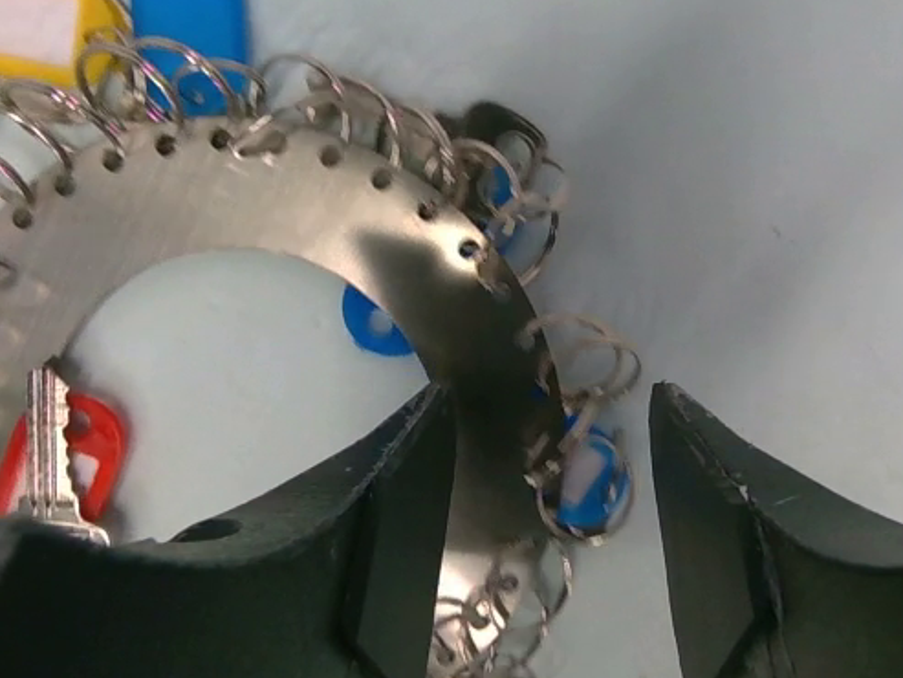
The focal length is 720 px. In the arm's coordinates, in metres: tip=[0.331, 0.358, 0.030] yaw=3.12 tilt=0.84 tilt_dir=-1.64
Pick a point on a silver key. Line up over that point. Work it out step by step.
Silver key: at (50, 497)
Spot straight below the gripper: (550, 393)
Error right in the image ≈ -0.111 m
Error up in the image ≈ -0.021 m
Image right, in the arm's axes = (cos(yaw), sin(yaw)) = (cos(3.12), sin(3.12)) = (-1.000, 0.022)
Image up, in the arm's axes = (-sin(yaw), cos(yaw)) = (-0.022, -1.000)
Move = error right × image right + error up × image up = -0.111 × (-1.000, 0.022) + (-0.021) × (-0.022, -1.000) = (0.111, 0.019) m
Target = tip + move = (0.331, 0.358) + (0.111, 0.019) = (0.442, 0.377) m
Distance to move = √(0.111² + 0.019²) = 0.113 m
Lined up before moving (within 0.02 m)? 0.113 ≥ 0.02, so no
